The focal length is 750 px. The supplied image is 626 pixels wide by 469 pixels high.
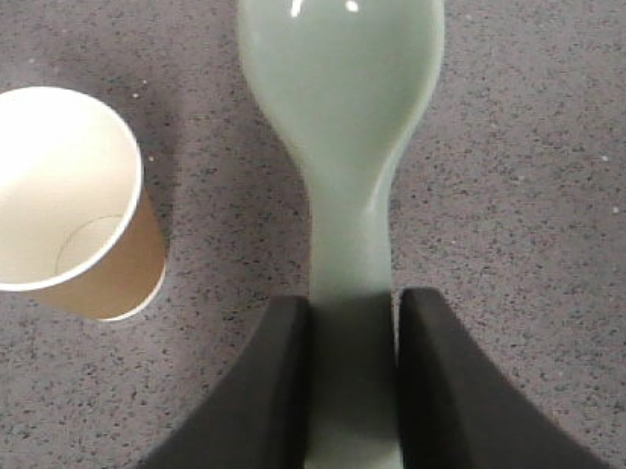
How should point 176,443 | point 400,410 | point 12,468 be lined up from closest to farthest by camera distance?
point 176,443, point 400,410, point 12,468

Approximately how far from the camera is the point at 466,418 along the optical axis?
81 mm

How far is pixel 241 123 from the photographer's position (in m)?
0.454

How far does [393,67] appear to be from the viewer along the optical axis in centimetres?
14.7

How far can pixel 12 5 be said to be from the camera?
487 millimetres

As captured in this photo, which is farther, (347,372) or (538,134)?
(538,134)

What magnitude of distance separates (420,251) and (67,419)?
0.205m

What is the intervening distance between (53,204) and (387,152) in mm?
299

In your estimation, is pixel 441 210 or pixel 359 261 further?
pixel 441 210

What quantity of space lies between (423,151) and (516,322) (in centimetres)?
11.3

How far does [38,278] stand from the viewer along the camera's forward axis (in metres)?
0.388

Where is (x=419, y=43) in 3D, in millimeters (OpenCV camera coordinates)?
(21, -38, 145)

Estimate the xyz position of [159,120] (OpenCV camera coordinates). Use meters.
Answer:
(-0.093, -0.069, 0.455)

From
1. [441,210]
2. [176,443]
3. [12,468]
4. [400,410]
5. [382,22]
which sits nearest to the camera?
[176,443]

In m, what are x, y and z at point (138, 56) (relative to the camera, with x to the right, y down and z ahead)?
(-0.111, -0.113, 0.471)

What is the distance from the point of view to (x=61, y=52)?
18.68 inches

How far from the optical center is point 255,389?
0.290ft

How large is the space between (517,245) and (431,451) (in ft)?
1.154

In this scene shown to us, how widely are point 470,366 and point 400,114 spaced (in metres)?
0.063

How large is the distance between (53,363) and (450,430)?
0.365 m

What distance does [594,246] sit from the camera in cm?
42.5

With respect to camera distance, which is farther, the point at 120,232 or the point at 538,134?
the point at 538,134

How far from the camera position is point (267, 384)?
0.089m
